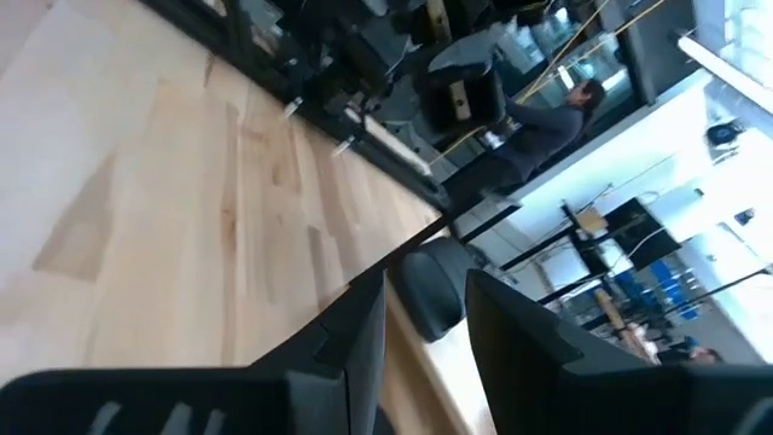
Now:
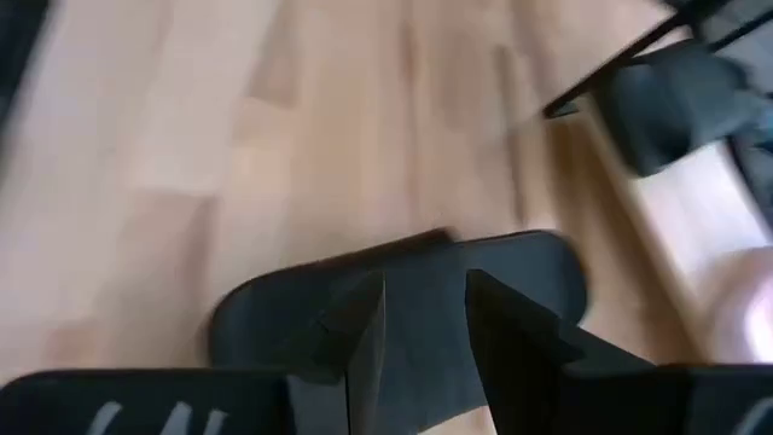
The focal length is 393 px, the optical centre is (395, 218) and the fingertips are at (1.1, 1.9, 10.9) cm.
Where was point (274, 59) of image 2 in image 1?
[77, 224]
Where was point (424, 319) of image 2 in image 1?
out of view
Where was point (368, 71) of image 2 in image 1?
[187, 243]
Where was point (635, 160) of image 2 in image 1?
[424, 328]
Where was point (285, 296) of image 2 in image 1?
out of view
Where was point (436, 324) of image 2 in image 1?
out of view
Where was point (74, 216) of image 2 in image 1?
out of view
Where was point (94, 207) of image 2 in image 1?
out of view
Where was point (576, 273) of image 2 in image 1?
[390, 433]
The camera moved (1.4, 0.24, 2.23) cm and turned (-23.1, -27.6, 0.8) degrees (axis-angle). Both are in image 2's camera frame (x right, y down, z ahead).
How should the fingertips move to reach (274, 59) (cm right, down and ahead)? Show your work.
In image 1: (77, 224)
Lens distortion: small, but the parallax is too slight for a reliable depth
Depth ≈ 26.6 cm
Right of the camera = (x − centre x) × depth ÷ focal length = (274 − 395) × 26.6 ÷ 393 = -8.2 cm
Down from the camera = (y − centre y) × depth ÷ focal length = (59 − 218) × 26.6 ÷ 393 = -10.8 cm
From the fingertips = (right, down, depth) − fingertips = (-8.2, -10.8, 26.6) − (1.1, 1.9, 10.9) = (-9.3, -12.7, 15.7) cm
If I closed now, would that point be between the fingertips? no
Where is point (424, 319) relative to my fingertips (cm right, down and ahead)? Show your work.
In image 1: out of view, so can't triangulate
Depth ≈ 20.3 cm
Right of the camera = (x − centre x) × depth ÷ focal length = (424 − 395) × 20.3 ÷ 393 = 1.5 cm
Down from the camera = (y − centre y) × depth ÷ focal length = (319 − 218) × 20.3 ÷ 393 = 5.2 cm
From the fingertips = (right, down, depth) − fingertips = (1.5, 5.2, 20.3) − (1.1, 1.9, 10.9) = (0.4, 3.3, 9.4) cm
If I closed now, would that point be between the fingertips? no
